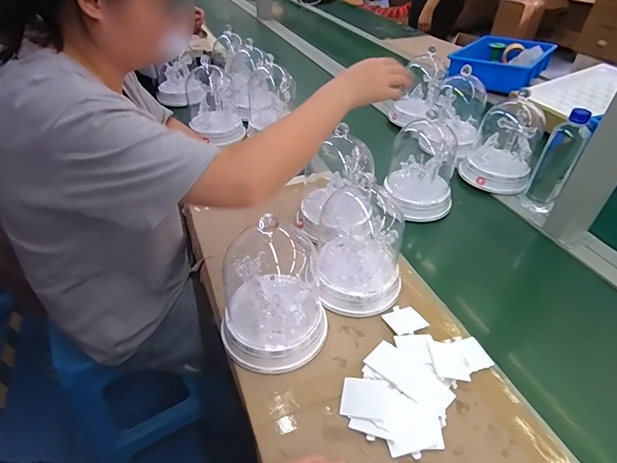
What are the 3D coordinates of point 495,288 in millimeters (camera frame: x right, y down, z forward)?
(460, 139, 938)

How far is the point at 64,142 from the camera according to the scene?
537 mm

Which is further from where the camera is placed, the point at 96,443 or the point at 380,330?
the point at 96,443

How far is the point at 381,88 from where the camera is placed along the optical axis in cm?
62.7

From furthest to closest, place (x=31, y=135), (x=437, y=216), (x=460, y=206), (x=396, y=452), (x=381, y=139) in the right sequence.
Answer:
(x=381, y=139)
(x=460, y=206)
(x=437, y=216)
(x=31, y=135)
(x=396, y=452)

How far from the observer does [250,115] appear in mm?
1065

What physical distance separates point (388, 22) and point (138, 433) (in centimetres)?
242.0

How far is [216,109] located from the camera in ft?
3.504

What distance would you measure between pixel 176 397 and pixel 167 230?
0.590m

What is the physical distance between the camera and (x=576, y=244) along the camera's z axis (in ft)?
2.390

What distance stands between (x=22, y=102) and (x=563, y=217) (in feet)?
2.974

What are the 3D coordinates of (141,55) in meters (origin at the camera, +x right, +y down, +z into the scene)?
(-0.290, -0.307, 0.663)

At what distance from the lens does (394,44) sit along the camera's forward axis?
1883 millimetres

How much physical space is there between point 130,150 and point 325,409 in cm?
41.9

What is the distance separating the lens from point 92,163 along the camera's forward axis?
527 millimetres

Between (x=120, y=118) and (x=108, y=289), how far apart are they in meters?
0.350

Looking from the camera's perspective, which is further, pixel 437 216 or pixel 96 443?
pixel 96 443

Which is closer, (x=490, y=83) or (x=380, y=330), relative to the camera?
(x=380, y=330)

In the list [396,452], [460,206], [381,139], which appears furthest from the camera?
[381,139]

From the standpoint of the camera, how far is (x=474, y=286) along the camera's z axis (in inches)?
38.01

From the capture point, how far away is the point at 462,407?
0.488 meters

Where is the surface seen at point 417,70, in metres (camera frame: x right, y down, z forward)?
(0.311, -0.461, 1.087)

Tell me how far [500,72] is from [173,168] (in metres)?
1.210
